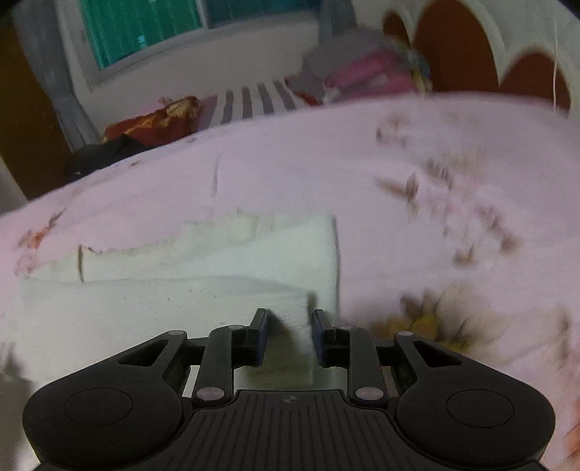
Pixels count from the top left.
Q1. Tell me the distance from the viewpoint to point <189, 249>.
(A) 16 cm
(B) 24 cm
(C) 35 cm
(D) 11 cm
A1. B

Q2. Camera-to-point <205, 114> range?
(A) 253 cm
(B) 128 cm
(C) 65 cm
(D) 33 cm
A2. B

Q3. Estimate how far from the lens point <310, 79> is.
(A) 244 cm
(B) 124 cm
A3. B

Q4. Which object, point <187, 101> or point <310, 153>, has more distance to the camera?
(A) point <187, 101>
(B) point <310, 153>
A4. A

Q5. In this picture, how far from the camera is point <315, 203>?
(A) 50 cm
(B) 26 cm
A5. B

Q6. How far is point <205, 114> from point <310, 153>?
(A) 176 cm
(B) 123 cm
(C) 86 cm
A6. B

